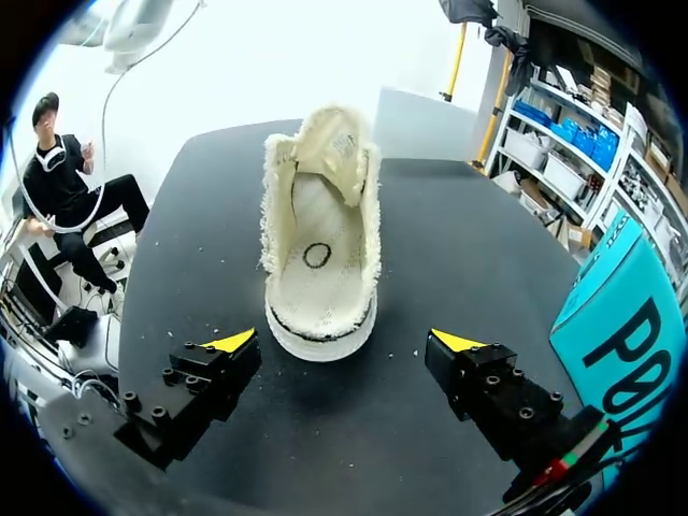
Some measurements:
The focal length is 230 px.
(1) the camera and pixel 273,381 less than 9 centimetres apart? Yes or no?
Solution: No.
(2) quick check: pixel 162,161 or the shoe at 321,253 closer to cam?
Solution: shoe at 321,253
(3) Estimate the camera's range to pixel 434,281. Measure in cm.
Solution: 20.3
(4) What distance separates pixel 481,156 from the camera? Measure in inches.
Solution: 64.8
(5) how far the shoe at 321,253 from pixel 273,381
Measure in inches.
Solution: 4.4
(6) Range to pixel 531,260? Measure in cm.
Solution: 24.7
